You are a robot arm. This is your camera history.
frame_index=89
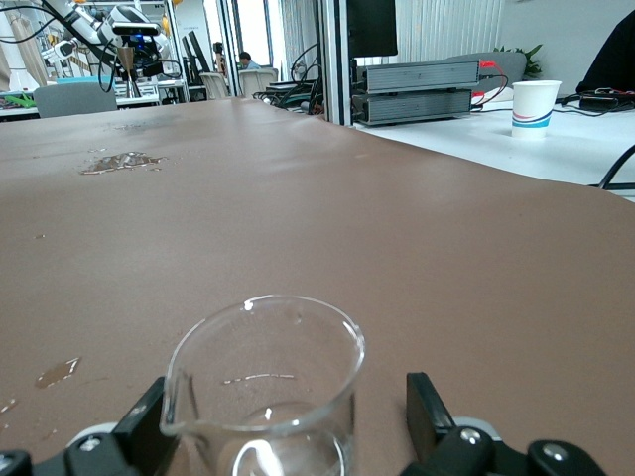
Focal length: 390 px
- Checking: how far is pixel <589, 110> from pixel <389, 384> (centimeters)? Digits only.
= 95.5
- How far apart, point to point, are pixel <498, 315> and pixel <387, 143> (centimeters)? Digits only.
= 44.9
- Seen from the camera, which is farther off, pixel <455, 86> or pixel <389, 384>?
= pixel <455, 86>
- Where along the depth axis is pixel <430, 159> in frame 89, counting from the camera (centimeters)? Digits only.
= 50.3
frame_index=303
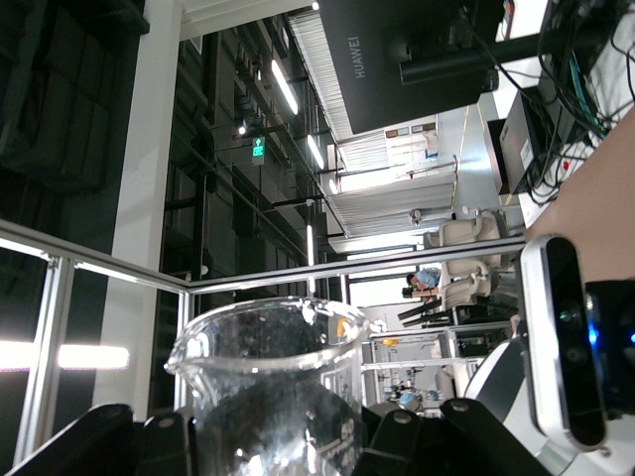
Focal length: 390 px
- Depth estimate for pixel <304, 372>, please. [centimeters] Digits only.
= 9.5
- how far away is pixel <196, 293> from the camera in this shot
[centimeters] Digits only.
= 133.9
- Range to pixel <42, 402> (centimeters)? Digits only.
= 79.4
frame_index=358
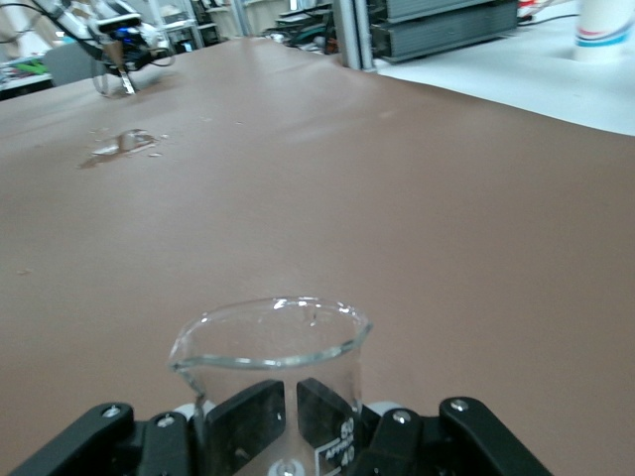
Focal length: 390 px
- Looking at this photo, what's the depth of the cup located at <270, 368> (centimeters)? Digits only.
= 13.8
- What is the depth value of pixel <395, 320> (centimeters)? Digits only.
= 19.5
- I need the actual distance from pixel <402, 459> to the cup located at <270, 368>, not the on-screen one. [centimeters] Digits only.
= 5.7
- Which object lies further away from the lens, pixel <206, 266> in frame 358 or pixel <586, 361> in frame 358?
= pixel <206, 266> in frame 358
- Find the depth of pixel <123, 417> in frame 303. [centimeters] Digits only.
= 9.8
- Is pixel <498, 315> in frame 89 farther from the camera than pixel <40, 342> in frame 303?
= no
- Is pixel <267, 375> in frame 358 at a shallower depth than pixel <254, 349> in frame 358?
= yes
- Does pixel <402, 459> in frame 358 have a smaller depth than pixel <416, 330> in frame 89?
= yes
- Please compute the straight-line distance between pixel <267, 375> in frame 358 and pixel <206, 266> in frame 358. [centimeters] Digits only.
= 14.7
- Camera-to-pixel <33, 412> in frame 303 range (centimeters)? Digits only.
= 78.2
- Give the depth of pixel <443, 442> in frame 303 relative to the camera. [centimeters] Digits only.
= 9.8
